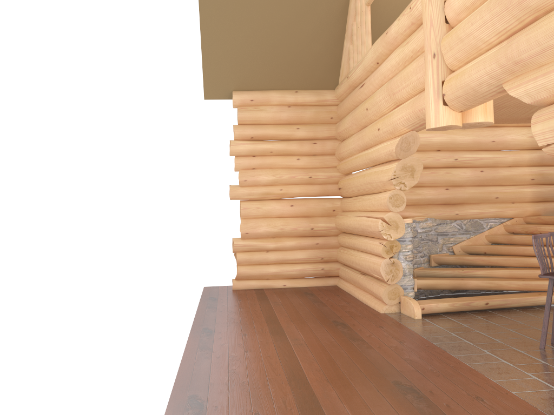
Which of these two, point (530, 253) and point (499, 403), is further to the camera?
point (530, 253)

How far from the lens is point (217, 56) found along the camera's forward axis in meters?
10.0

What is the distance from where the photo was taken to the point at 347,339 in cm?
623

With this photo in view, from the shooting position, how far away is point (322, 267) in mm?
10698

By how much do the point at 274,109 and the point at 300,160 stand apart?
4.17 feet

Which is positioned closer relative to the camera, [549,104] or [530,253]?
[549,104]

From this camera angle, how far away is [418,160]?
287 inches

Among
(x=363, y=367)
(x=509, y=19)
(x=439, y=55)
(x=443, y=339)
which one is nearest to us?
(x=509, y=19)

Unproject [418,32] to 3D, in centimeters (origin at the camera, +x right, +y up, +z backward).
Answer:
(181, 225, -615)

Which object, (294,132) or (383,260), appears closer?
(383,260)

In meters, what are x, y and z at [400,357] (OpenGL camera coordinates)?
(1.38, -1.69, -5.39)

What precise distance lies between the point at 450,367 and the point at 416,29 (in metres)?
4.38

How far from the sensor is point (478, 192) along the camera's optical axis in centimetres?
912

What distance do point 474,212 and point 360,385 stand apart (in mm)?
5681

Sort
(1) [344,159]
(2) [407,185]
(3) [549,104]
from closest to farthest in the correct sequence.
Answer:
(3) [549,104]
(2) [407,185]
(1) [344,159]

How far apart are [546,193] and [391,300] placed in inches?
162

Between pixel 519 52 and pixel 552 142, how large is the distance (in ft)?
3.03

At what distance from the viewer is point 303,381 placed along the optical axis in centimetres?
473

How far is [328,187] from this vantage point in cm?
1079

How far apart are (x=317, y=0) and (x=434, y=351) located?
7.09m

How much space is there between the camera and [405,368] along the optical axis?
5006 millimetres

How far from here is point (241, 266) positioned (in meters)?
10.6

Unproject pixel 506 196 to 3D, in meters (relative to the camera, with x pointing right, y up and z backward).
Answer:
(4.39, 0.21, -9.17)
